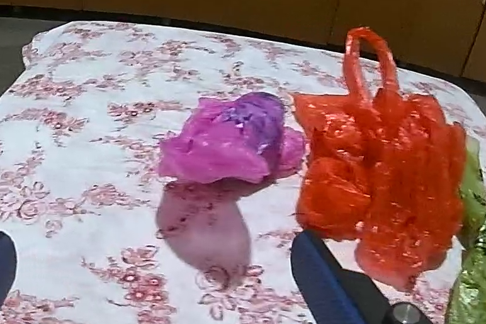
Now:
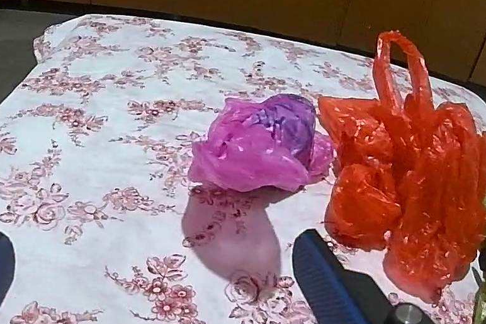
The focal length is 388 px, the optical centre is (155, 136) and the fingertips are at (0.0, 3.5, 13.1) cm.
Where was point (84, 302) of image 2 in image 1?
[62, 290]
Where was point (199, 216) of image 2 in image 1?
[172, 210]
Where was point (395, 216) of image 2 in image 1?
[364, 207]
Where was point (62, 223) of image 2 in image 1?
[43, 217]
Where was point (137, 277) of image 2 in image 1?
[112, 267]
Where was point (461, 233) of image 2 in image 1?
[432, 222]
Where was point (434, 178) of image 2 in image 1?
[402, 169]
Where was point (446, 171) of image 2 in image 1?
[414, 161]
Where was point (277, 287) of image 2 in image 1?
[246, 276]
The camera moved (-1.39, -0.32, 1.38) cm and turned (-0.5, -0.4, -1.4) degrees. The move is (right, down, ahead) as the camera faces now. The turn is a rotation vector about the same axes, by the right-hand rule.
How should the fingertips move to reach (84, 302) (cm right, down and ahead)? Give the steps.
Same point in image 1: (62, 290)
Lens distortion: too large to triangulate
Depth by eye ≈ 16.8 cm
Right of the camera ≈ -3.4 cm
Down from the camera ≈ 7.8 cm
From the fingertips = (right, down, depth) - fingertips = (-3.4, 7.8, 16.8) - (0.0, 3.5, 13.1) = (-3.4, 4.3, 3.7) cm
If I closed now, would that point be between the fingertips? no
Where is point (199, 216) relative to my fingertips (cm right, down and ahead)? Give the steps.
Same point in image 1: (172, 210)
Lens distortion: small
With the camera's turn undone = (172, 210) rotated by (0.5, 0.4, 1.4) degrees = (173, 207)
Disparity in x = 173 - 199 = -26 px
Pixels from centre = 173 - 155 = 18 px
Depth = (focal length · move right - pixels from centre · move ahead) / disparity = (388 · (-1.39) - 18 · 1.38) / (-26) = (-539.32 - 24.84) / (-26) = -564.16 / (-26) = 21.7 cm
Right of the camera = (x - centre x) · depth / focal length = (199 - 155) · 21.7 / 388 = 2.5 cm
Down from the camera = (y - centre y) · depth / focal length = (216 - 136) · 21.7 / 388 = 4.5 cm
From the fingertips = (right, down, depth) - fingertips = (2.5, 4.5, 21.7) - (0.0, 3.5, 13.1) = (2.5, 1.0, 8.6) cm
If I closed now, would that point be between the fingertips? no
